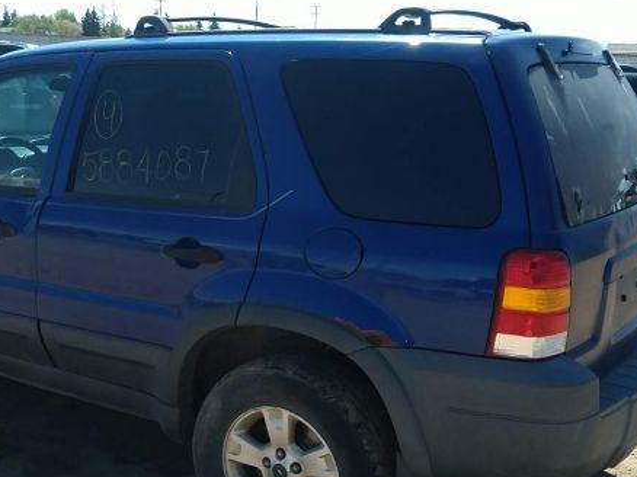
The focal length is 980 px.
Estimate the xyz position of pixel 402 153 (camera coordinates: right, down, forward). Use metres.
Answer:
(0.27, -0.28, 3.33)

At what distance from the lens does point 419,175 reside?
3283mm

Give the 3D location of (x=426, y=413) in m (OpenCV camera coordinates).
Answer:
(0.36, 0.58, 3.22)

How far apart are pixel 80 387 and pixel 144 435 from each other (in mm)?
771

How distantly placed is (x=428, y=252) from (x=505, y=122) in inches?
18.5

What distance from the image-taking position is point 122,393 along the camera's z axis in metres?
4.01

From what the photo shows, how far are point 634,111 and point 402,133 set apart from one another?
1.26m

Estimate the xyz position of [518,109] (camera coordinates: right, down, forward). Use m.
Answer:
(0.63, -0.40, 3.21)

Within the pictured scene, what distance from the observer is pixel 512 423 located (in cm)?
313

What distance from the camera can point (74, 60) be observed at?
4.20 m

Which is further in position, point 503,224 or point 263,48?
point 263,48

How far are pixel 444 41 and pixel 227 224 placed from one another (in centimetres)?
98

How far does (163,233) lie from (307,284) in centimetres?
67

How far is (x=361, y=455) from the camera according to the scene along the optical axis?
10.9ft

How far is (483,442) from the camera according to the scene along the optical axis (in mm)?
3173

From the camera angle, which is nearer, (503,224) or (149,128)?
(503,224)

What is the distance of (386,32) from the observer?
368 cm

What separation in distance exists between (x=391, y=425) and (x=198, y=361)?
2.84 ft

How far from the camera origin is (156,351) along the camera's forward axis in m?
3.79

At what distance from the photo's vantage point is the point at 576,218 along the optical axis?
3.25 metres
